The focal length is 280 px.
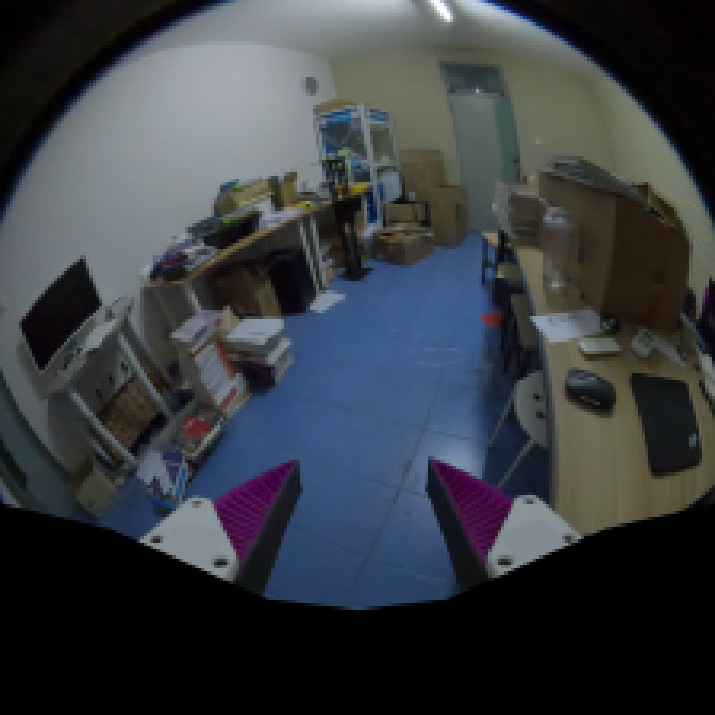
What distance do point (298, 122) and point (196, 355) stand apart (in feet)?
9.599

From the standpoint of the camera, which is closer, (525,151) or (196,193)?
(196,193)

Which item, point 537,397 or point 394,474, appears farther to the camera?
point 394,474

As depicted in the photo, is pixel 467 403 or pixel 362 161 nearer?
pixel 467 403

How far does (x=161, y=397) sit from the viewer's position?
4.680 ft

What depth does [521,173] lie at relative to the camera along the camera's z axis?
8.496 feet

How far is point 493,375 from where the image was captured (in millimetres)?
1355

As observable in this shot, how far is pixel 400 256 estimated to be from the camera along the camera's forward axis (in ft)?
8.433

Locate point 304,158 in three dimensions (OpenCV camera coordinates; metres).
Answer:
(-0.615, -2.298, 2.581)

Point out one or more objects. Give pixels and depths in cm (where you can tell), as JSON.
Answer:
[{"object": "chair", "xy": [525, 416], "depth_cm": 64.2}, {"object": "monitor", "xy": [59, 311]}, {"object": "blue floor", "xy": [352, 368], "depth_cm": 157.3}, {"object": "light wooden desk", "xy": [595, 458]}, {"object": "black mouse mat", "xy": [665, 419]}, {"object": "dark mouse", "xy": [592, 391], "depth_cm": 30.3}]

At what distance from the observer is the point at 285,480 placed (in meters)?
0.130

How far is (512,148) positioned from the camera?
2.420m

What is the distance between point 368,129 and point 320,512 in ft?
11.569

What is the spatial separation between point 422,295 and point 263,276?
121.5cm

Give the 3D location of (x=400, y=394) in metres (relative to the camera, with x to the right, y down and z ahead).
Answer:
(0.211, 0.185, 1.369)

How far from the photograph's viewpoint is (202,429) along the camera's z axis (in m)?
1.194

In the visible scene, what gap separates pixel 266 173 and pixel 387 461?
2638 millimetres

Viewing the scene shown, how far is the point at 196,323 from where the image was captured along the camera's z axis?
3.927 ft
